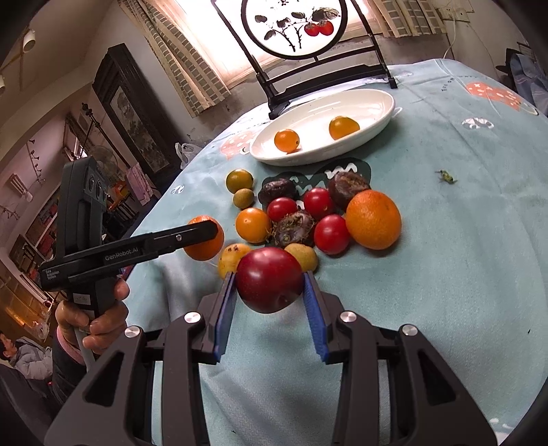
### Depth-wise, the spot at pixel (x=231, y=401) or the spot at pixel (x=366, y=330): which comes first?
spot at pixel (x=366, y=330)

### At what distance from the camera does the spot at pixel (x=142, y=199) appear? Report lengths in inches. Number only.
72.8

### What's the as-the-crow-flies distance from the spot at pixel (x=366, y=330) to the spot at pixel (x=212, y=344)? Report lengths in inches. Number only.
2.3

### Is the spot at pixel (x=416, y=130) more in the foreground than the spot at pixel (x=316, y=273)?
no

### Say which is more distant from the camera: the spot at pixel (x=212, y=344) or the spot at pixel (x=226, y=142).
spot at pixel (x=226, y=142)

